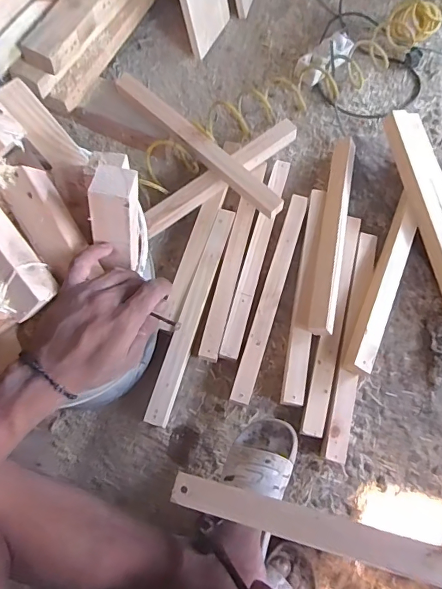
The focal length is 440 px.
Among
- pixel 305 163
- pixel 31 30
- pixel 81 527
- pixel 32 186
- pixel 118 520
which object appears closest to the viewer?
pixel 32 186

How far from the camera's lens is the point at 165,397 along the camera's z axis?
75.7cm

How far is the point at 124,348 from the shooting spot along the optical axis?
38.5 cm

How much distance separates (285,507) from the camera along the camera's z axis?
0.493 meters

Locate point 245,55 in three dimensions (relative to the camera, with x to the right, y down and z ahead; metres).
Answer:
(0.061, -0.587, 1.077)

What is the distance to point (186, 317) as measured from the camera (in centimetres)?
80.8

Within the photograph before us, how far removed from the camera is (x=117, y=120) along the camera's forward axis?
2.983 ft

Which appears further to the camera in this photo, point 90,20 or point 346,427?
point 90,20

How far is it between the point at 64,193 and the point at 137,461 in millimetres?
505

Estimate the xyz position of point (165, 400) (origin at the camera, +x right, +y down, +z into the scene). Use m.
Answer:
(-0.095, 0.182, 0.756)

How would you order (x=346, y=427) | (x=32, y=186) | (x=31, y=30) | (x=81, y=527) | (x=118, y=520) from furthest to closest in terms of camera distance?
(x=31, y=30), (x=346, y=427), (x=118, y=520), (x=81, y=527), (x=32, y=186)

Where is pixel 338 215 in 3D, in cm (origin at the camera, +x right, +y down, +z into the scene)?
(23.1, -15.6, 86.6)

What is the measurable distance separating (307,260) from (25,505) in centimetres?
61.3

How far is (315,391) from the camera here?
77.2 cm

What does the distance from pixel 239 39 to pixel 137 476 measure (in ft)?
3.382

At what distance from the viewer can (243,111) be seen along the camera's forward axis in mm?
1011

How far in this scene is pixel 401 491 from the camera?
0.748 m

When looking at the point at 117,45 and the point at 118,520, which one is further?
the point at 117,45

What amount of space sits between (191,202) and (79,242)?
1.590 ft

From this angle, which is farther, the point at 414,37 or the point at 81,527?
the point at 414,37

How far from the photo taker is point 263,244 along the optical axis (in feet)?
2.848

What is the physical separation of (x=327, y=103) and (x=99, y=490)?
3.095ft

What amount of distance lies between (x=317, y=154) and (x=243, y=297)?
395 millimetres
